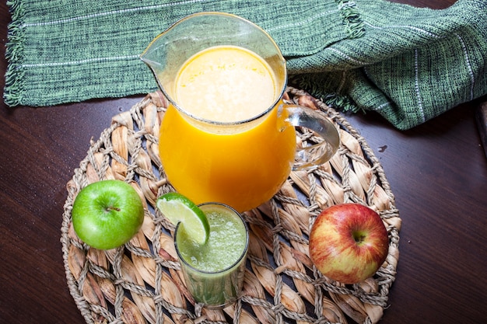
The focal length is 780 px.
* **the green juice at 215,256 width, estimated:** 64mm
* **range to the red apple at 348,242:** 752mm
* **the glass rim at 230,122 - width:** 111mm
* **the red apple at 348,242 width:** 78mm
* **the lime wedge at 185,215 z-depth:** 693mm
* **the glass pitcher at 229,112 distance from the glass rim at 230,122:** 35mm
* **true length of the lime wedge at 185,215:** 55mm
